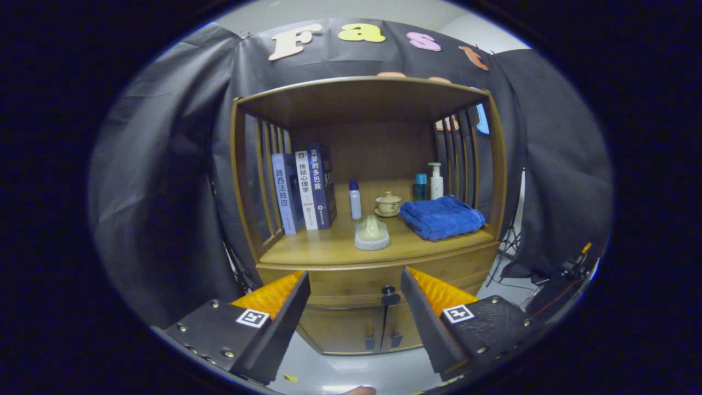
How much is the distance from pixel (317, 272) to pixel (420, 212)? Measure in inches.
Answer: ~10.8 inches
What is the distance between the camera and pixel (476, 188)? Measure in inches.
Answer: ~15.4 inches
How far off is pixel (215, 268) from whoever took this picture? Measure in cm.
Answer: ~50.1 centimeters
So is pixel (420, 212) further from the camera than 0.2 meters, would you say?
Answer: yes
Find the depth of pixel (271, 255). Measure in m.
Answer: ~0.343 meters
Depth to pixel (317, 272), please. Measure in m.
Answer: ~0.310 meters
